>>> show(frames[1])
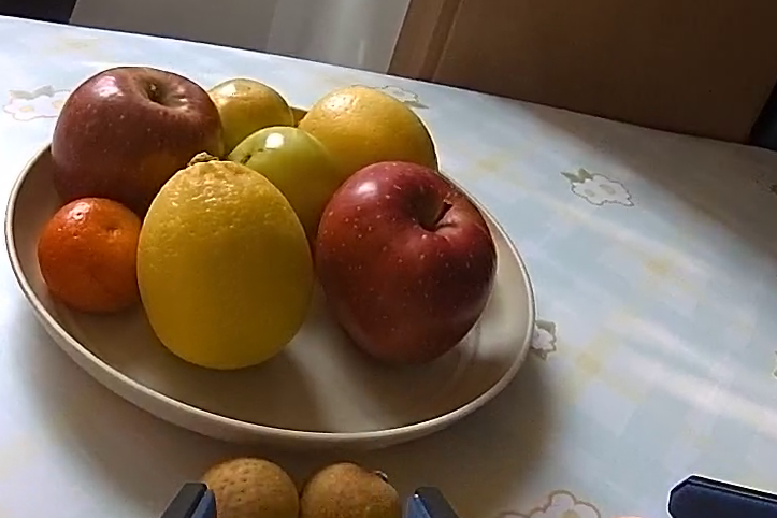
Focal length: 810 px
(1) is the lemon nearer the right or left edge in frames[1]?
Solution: left
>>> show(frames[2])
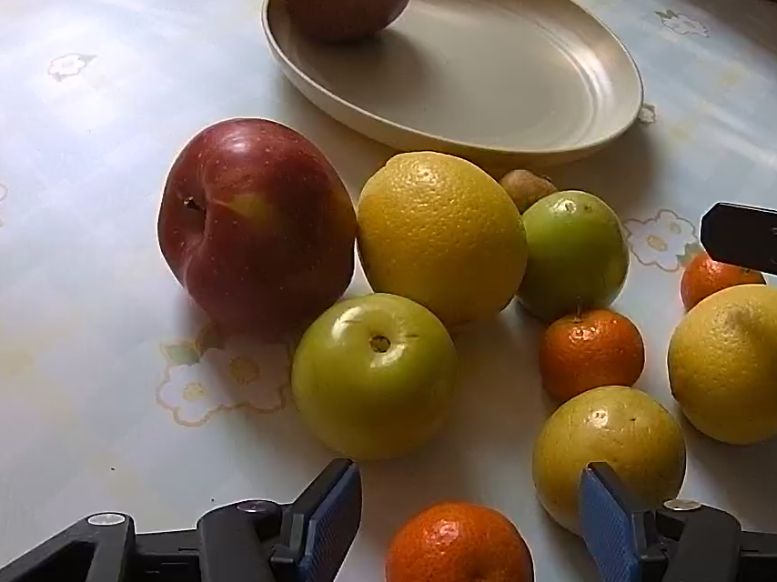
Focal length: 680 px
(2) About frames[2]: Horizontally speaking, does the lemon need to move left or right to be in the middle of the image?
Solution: left
